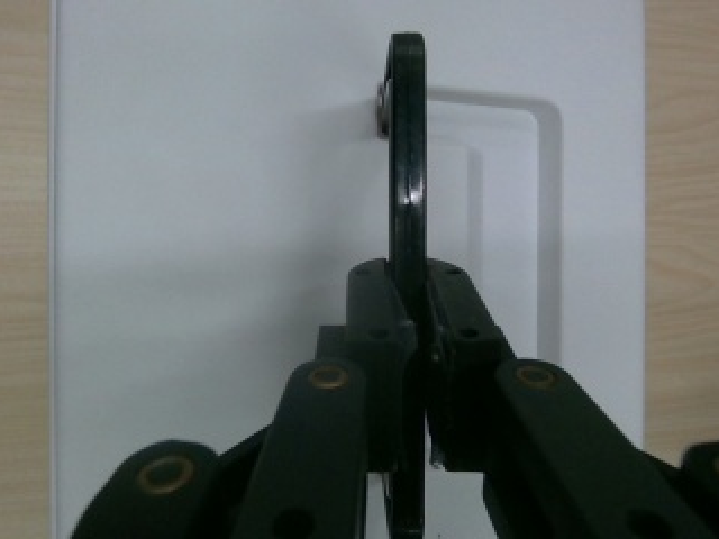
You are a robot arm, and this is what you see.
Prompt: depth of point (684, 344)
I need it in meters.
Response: 0.344 m.

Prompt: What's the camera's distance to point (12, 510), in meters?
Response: 0.252 m.

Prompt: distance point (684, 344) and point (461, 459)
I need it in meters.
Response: 0.339 m.

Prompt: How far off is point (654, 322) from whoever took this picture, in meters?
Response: 0.338 m.

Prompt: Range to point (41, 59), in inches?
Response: 9.5 in.

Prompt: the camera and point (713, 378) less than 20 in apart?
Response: Yes.

